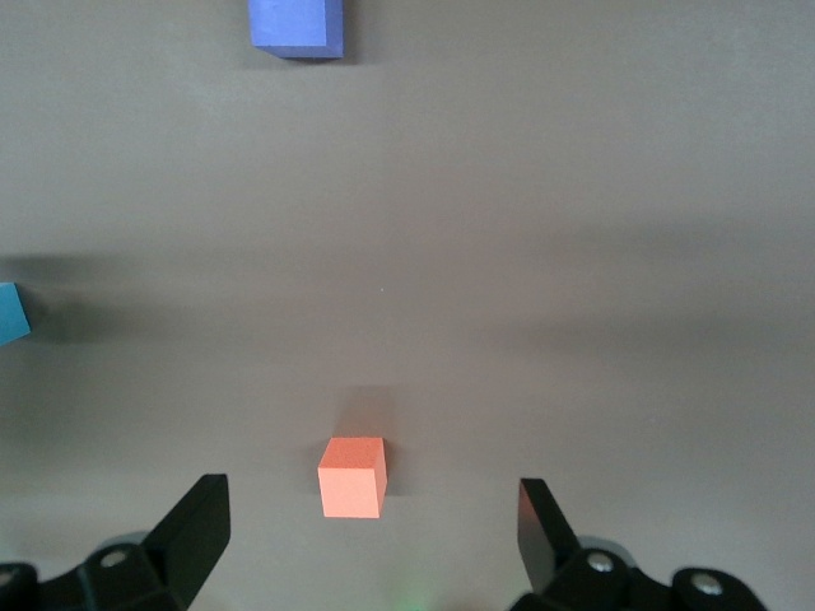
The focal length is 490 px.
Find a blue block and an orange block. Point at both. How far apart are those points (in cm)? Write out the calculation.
Blue block: at (12, 315), depth: about 52.4 cm
Orange block: at (350, 476), depth: about 51.2 cm
Difference across the image: about 40.3 cm
Depth difference = 52.4 - 51.2 = 1.2 cm
Total distance = sqrt(difference across the image^2 + depth difference^2) = sqrt(40.3^2 + 1.2^2) = 40.3 cm
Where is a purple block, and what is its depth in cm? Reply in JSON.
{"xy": [296, 24], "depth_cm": 37.2}
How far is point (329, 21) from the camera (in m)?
0.381
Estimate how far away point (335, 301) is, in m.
0.510
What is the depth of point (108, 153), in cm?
47.8
